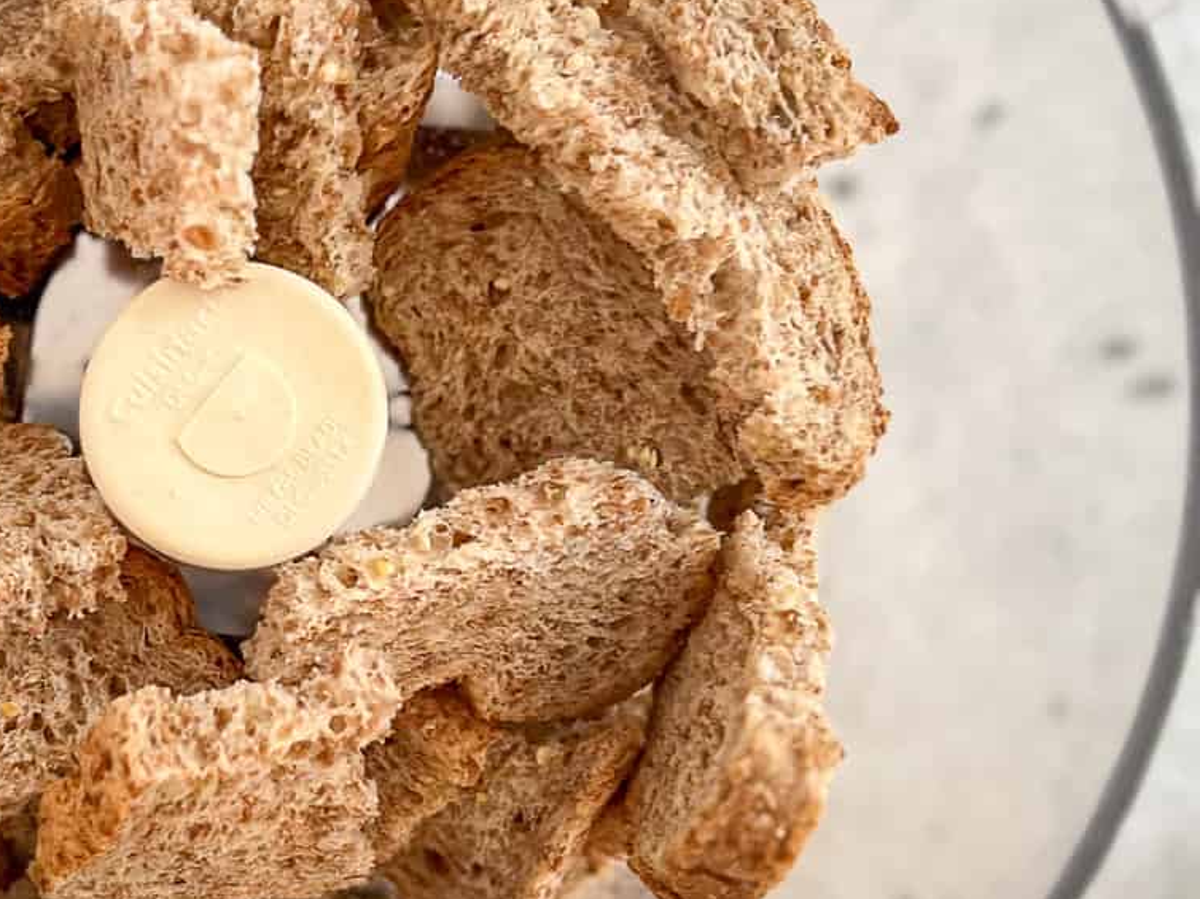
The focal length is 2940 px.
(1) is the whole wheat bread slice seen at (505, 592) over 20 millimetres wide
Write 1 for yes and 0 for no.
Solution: 1
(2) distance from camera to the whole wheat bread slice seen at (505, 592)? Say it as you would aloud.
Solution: four hundred five millimetres
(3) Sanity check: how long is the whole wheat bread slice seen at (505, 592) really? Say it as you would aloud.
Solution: sixty-three millimetres
